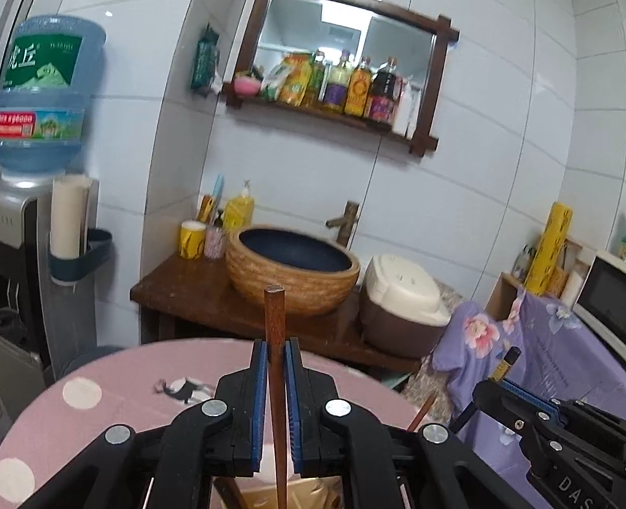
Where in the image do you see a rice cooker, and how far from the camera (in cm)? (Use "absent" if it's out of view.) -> (x=403, y=303), 69.0cm
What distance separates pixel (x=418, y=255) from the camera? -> 117.3cm
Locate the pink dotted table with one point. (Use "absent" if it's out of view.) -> (x=36, y=436)
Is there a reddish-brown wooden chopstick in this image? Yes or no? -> yes
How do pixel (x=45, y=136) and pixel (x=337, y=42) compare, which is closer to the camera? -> pixel (x=45, y=136)
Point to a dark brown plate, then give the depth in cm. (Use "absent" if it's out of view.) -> absent
